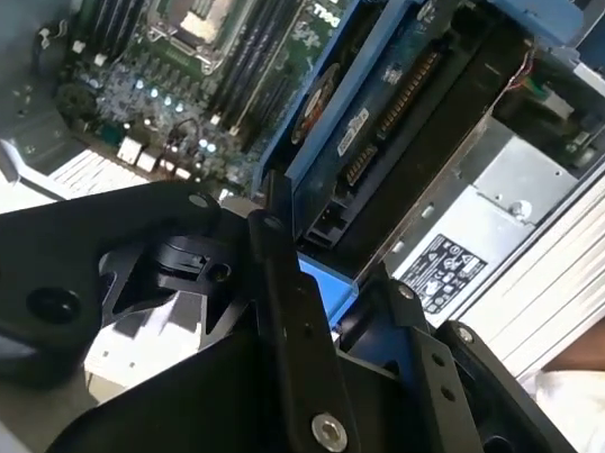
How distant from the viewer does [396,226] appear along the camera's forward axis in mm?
127

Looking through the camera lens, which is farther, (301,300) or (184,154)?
(184,154)

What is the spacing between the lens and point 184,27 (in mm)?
400

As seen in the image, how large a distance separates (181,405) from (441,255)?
304 mm

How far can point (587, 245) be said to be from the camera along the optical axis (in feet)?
1.716

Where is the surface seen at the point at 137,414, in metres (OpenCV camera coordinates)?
(-0.023, 0.026, 0.061)

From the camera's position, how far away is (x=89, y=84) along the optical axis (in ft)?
1.407

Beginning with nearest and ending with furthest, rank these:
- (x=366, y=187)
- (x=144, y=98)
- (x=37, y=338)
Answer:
(x=37, y=338)
(x=366, y=187)
(x=144, y=98)

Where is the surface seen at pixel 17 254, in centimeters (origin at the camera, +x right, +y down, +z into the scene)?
(-4.6, 0.5, 7.1)

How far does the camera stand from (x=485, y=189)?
316mm

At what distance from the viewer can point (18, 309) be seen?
63 millimetres

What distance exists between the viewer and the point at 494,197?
0.319 m

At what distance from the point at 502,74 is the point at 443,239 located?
23.6cm

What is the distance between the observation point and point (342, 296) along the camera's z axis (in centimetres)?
12.9

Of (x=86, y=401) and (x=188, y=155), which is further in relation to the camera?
(x=188, y=155)

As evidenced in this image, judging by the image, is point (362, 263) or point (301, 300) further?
point (362, 263)

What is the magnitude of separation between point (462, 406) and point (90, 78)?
1.474 ft

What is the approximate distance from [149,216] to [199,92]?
36.2 centimetres

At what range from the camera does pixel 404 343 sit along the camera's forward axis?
0.317ft

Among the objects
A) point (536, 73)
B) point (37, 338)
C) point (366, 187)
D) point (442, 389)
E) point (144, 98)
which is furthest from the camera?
point (144, 98)

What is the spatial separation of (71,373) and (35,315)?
0.033 feet

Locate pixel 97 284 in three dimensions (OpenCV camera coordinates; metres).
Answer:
(-0.034, 0.010, 0.074)

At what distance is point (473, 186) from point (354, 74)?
0.202m
